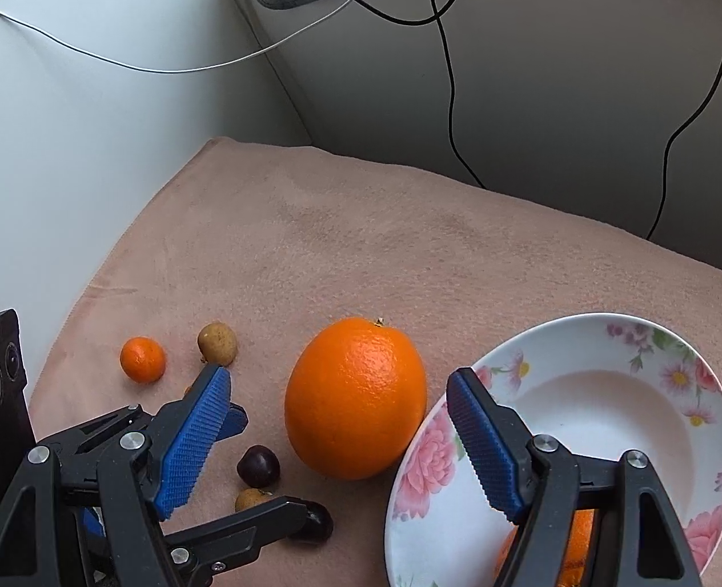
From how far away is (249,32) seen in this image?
1.189ft

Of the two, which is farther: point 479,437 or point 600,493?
point 479,437

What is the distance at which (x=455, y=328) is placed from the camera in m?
0.193

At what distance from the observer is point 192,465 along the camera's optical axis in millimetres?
76

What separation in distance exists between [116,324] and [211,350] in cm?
16.0

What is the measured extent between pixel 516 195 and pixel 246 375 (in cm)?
35.4

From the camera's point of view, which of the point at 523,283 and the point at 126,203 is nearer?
the point at 523,283

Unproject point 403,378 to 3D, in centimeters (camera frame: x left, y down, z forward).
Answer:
(-1.7, 3.4, 13.7)

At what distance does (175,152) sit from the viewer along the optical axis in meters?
0.360

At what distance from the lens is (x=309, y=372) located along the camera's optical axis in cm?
14.1

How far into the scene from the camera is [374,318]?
21.1cm

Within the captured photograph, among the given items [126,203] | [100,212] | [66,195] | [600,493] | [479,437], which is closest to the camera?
[600,493]

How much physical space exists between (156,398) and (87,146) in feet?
0.895

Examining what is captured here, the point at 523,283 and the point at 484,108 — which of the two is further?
the point at 484,108

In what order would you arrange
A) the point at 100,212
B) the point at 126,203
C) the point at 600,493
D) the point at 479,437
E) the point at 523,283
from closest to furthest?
the point at 600,493, the point at 479,437, the point at 523,283, the point at 100,212, the point at 126,203

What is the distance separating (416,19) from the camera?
255 mm

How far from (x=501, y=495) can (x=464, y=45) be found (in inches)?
13.30

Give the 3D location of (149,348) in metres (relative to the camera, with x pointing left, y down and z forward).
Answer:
(0.160, 0.044, 0.231)

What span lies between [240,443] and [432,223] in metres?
0.190

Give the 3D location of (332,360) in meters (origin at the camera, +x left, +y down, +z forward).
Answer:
(0.011, 0.027, 0.138)

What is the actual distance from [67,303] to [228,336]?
0.858 feet

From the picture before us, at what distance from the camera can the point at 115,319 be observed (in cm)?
29.1

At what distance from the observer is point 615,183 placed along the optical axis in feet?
0.917
